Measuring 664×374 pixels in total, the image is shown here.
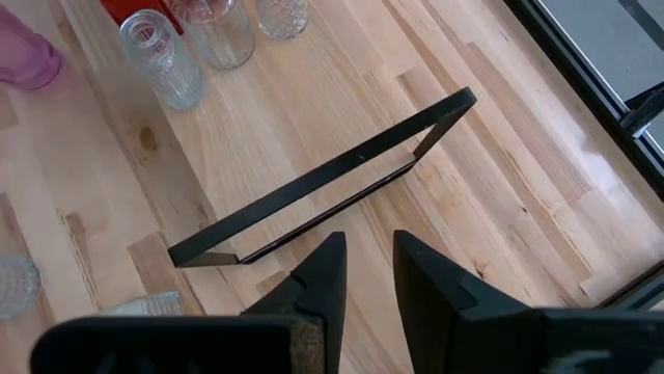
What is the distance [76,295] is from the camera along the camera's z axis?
1.125 ft

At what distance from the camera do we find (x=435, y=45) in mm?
421

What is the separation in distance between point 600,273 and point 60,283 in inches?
22.56

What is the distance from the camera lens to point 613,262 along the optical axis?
0.37 m

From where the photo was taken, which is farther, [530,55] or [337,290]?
[530,55]

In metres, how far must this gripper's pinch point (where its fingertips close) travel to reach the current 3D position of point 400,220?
0.27

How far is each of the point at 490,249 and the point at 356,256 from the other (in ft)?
0.48

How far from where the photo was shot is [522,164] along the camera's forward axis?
1.279ft

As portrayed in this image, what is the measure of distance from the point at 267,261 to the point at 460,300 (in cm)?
31.5

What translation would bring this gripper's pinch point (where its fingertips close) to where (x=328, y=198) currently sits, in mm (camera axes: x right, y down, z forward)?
(-20, -9, 218)

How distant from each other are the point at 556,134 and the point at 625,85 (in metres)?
1.39

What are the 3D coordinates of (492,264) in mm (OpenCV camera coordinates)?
(167, 82, 363)

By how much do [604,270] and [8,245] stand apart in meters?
0.64

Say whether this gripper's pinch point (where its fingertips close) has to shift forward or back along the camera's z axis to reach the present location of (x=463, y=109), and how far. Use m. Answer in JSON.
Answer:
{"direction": "forward", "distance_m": 0.104}

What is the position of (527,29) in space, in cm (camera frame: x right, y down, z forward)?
(24.3, -20.4, 43.0)

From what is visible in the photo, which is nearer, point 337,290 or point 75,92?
point 337,290

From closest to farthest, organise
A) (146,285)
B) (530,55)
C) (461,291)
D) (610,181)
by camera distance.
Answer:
1. (461,291)
2. (146,285)
3. (610,181)
4. (530,55)

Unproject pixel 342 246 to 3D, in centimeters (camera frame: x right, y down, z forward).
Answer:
(0.1, 1.6, 9.2)

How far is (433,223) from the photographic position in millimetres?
371

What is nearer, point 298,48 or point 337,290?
point 337,290

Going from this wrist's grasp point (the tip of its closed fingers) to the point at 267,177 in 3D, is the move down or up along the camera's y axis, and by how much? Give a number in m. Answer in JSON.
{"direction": "up", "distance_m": 0.030}

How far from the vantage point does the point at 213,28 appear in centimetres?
29.1

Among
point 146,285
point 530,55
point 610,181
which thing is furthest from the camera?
point 530,55

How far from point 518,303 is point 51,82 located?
0.52 metres

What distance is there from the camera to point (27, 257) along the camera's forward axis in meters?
0.35

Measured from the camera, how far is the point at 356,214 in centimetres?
37.0

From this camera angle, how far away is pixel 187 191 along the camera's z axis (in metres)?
0.37
